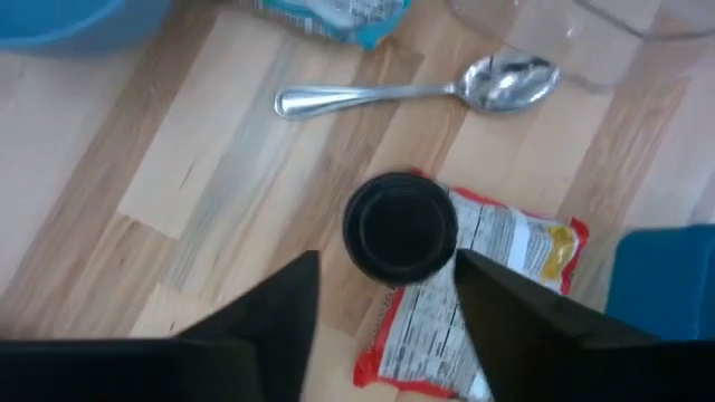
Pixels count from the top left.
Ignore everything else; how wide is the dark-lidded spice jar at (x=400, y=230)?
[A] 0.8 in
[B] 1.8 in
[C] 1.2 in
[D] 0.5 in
[B]
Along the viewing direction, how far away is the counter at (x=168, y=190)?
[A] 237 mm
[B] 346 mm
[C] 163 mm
[A]
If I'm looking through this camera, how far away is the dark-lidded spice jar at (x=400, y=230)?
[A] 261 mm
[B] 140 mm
[B]
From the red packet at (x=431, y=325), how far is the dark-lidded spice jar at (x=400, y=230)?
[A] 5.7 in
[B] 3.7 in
[B]
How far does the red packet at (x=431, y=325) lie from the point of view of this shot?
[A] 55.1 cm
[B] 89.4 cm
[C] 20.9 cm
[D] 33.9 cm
[C]
